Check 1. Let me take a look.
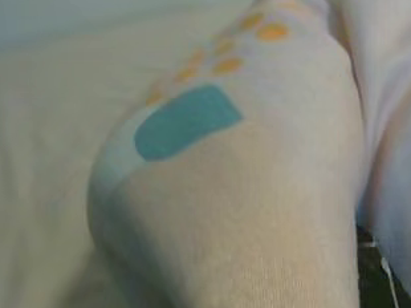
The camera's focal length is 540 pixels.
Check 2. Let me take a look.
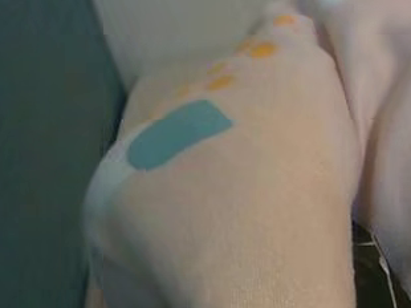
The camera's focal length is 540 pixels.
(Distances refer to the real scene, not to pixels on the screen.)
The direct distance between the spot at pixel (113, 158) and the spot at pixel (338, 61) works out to 5 cm.
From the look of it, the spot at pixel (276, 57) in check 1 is 11 cm from the camera.
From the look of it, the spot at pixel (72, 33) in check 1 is 88 cm from the camera.
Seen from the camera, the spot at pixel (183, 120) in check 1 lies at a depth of 10 cm.
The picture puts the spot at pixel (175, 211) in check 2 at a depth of 8 cm.
